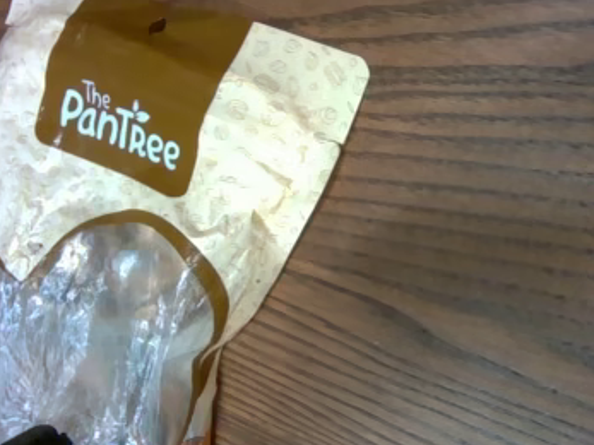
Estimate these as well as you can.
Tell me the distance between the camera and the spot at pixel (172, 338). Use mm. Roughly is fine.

~194 mm

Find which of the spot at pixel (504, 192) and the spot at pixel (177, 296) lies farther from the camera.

the spot at pixel (177, 296)

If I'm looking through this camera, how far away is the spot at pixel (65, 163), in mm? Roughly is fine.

~212 mm

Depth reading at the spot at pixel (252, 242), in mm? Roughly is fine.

~190 mm

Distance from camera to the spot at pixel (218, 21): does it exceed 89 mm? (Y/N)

Y

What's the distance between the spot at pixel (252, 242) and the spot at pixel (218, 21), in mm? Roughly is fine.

~76 mm

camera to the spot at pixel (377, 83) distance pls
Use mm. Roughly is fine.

~175 mm

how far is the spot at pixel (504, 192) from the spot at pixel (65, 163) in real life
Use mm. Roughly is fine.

~153 mm

